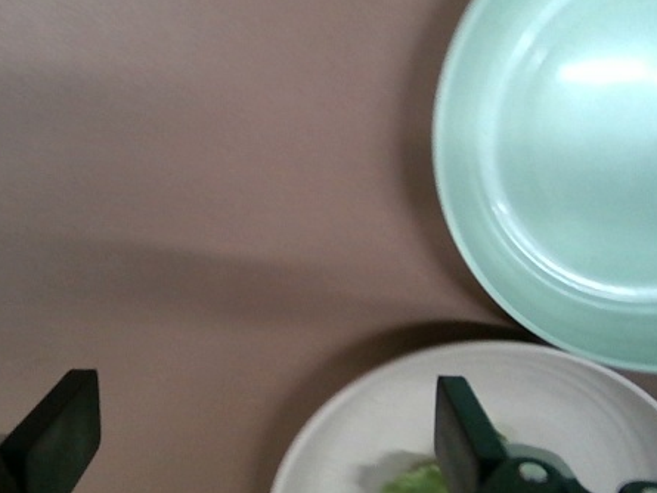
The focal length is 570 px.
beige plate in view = yes
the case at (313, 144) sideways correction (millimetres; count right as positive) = not found
